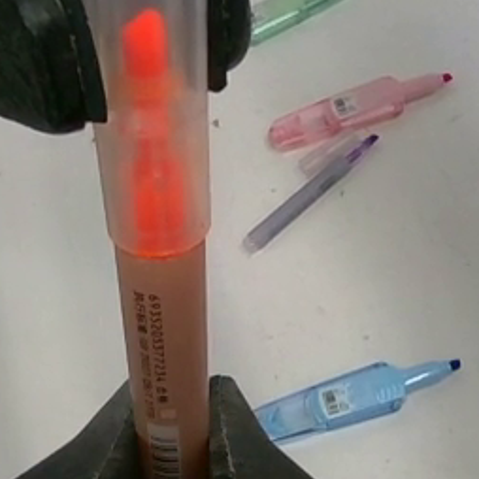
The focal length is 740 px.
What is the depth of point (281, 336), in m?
0.424
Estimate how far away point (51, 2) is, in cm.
6.9
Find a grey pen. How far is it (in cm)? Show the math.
Position in the image: (278, 221)
Edge pixels: (246, 249), (374, 135)
Apparent size = sqrt((374 - 246)^2 + (249 - 135)^2) = 171 px
True size: about 10.6 cm
Depth = focal length * true size / apparent size = 740 * 10.6 / 171 = 45.9 cm
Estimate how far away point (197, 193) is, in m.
0.084
